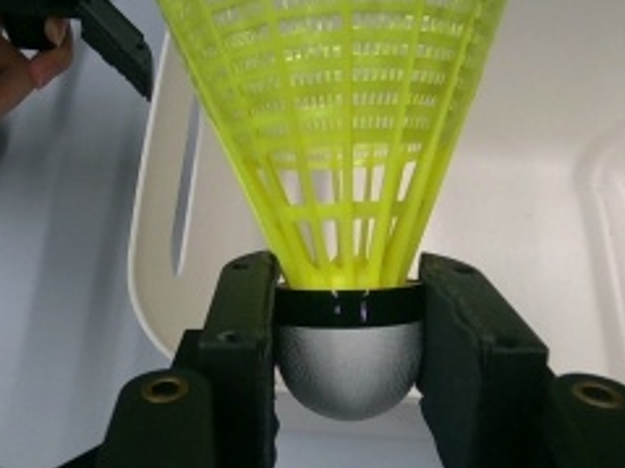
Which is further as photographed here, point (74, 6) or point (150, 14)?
point (150, 14)

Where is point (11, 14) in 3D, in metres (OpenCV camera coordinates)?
(-0.123, -0.090, 0.230)

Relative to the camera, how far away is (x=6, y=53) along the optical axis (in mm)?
273

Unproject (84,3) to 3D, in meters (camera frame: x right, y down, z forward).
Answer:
(-0.088, -0.089, 0.219)

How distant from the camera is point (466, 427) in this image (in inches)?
2.95

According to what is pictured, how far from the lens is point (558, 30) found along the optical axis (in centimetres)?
28.2

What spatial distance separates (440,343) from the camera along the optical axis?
0.282ft

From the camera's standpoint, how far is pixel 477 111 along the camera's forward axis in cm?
32.7

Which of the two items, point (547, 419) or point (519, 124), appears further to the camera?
point (519, 124)

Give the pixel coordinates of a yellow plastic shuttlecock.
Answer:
[343,100]

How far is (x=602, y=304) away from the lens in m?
0.318

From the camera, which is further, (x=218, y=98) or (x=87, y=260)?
(x=87, y=260)

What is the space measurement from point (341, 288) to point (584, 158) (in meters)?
0.309

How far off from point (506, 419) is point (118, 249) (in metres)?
0.284

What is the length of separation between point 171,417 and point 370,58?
5.2 cm

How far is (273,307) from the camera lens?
3.43 inches

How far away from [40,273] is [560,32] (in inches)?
11.82

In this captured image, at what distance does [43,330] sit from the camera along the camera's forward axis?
30.0cm
